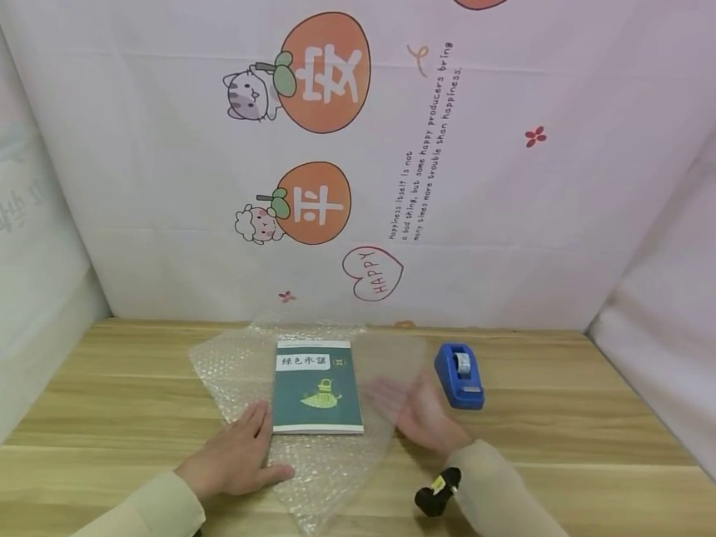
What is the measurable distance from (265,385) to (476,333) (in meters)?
0.44

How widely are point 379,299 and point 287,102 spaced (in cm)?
42.3

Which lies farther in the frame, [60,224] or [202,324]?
[202,324]

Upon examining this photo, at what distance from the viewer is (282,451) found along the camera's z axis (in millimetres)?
571

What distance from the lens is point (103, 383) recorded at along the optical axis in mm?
621

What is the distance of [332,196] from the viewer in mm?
637

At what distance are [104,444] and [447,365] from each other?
1.809 feet

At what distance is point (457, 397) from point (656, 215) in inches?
18.73

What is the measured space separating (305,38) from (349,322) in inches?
21.71

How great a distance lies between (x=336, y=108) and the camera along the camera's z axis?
1.812ft

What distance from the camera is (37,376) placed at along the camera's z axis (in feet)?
1.90

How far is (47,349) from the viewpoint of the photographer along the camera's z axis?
0.59 metres

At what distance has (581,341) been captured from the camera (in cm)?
86.3

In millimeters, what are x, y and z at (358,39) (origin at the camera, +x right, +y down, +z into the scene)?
(1, -324, 502)

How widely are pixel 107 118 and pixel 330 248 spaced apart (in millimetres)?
415

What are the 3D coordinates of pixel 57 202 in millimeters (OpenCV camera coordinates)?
(-509, -124, 607)

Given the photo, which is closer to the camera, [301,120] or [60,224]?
[301,120]

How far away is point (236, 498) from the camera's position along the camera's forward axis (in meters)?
0.50

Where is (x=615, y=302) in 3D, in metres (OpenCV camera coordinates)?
(0.488, 0.073, 0.842)

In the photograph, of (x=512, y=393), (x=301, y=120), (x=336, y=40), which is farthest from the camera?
(x=512, y=393)

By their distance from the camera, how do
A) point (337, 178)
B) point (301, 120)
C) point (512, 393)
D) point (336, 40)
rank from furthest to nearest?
point (512, 393) > point (337, 178) > point (301, 120) > point (336, 40)

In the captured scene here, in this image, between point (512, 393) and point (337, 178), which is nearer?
point (337, 178)

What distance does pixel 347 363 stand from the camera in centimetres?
73.3
